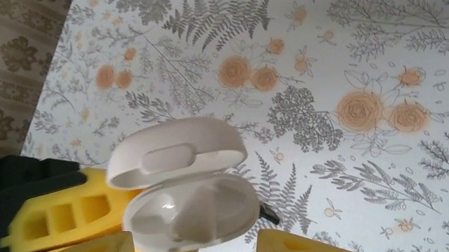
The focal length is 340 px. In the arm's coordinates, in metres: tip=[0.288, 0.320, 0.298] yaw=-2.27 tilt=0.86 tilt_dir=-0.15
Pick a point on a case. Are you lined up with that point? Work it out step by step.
Case: pixel (189, 212)
Where the gripper would land if lowered vertically: (216, 241)
Offset right in the image ≈ -0.007 m
Offset up in the image ≈ 0.008 m
Image right, in the arm's axes = (cos(yaw), sin(yaw)) = (cos(-2.27), sin(-2.27)) = (-0.644, -0.765)
Image up, in the arm's axes = (-sin(yaw), cos(yaw)) = (0.765, -0.644)
Move = offset right × image right + offset up × image up = -0.007 × (-0.644, -0.765) + 0.008 × (0.765, -0.644) = (0.011, 0.000) m
New position = tip + move = (0.288, 0.320) + (0.011, 0.000) = (0.299, 0.320) m
Distance to move = √(0.011² + 0.000²) = 0.011 m
Lined up (within 0.02 m)? 0.011 < 0.02, so yes
